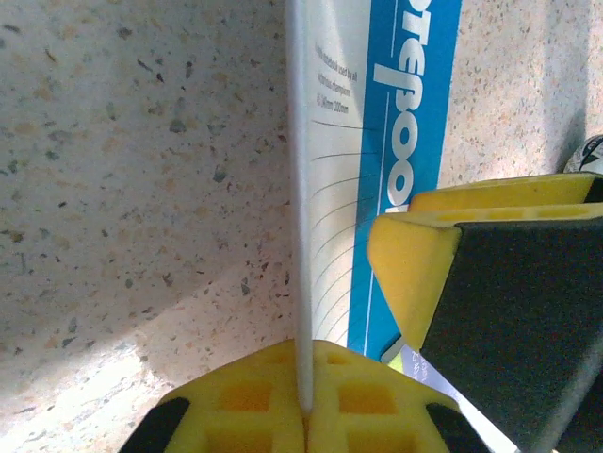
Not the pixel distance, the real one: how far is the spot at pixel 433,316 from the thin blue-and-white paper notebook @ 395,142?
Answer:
7.5 cm.
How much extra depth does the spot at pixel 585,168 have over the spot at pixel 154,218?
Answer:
14.5 cm.
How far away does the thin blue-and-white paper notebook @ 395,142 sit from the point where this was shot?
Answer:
14.1 cm.
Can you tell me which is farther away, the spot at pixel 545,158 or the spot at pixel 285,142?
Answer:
The spot at pixel 545,158.
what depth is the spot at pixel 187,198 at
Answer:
9.8 cm.
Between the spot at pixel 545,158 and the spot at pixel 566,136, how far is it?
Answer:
3.4 cm.
